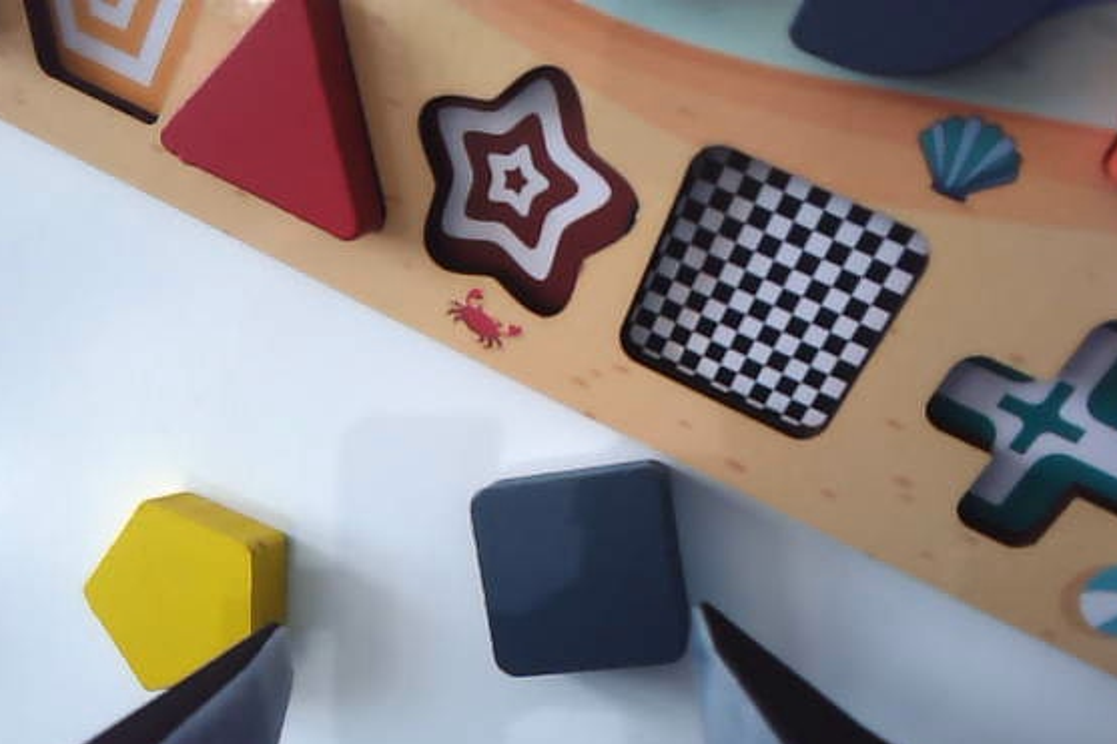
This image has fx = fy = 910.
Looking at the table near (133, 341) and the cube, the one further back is the table.
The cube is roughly 33 mm across.
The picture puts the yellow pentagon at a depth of 163 mm.
